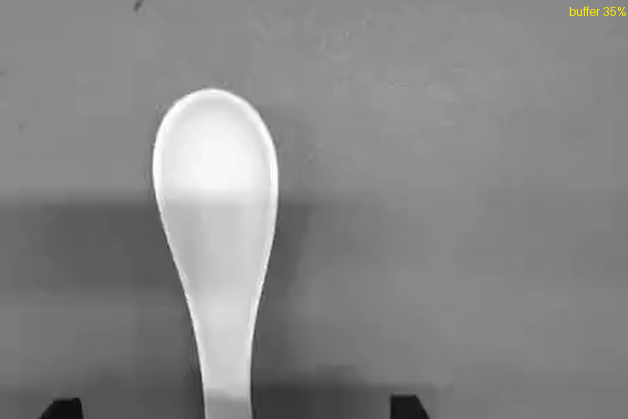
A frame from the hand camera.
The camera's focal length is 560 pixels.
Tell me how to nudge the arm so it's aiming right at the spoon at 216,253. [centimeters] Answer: left by 0.8 centimeters, up by 4.1 centimeters
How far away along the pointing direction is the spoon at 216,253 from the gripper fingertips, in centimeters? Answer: 1.3 centimeters
